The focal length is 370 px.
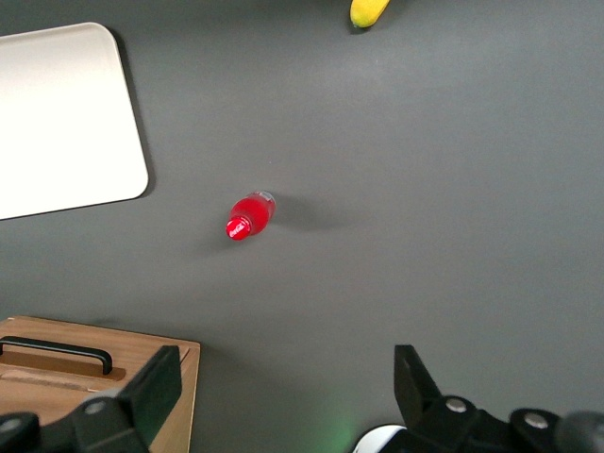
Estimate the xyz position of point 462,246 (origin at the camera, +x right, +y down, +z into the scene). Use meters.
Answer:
(0.264, 0.033, 0.612)

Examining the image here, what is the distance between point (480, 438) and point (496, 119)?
0.589 metres

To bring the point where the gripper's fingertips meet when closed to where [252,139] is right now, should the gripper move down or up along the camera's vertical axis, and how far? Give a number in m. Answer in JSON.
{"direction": "up", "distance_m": 0.193}

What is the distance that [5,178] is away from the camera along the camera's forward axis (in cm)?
58.9

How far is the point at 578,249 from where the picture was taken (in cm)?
60.7

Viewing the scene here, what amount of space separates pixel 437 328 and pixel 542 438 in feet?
1.964

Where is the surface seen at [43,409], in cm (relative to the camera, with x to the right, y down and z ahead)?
(-34.1, 23.7, 46.8)

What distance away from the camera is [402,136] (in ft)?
1.895

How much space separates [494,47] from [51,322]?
0.854 metres

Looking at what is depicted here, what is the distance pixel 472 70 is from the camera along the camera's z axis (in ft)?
1.824

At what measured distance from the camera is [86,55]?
553mm

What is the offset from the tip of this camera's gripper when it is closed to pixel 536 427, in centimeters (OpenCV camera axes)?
(6.4, -0.6, -7.0)

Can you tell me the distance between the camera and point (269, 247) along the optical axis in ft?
2.006

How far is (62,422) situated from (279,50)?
560 millimetres

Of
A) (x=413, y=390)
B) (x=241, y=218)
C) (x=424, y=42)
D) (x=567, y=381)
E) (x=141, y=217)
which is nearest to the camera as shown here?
(x=413, y=390)

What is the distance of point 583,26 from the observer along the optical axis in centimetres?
53.9

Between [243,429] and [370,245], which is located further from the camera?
[243,429]

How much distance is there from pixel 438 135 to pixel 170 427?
1.995 feet

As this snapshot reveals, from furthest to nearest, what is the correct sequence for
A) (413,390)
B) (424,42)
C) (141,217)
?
(141,217) > (424,42) > (413,390)

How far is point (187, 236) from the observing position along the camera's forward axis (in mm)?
607

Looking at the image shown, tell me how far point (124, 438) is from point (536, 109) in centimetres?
67.0

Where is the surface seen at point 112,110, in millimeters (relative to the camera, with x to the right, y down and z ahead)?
(-305, -183, 568)

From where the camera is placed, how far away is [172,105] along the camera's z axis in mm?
568

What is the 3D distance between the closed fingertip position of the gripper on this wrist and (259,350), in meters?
0.523

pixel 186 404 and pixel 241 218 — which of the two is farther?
pixel 186 404

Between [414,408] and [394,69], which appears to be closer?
[414,408]

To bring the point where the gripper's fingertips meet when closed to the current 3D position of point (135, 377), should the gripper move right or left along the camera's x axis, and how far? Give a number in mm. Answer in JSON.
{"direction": "left", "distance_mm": 44}
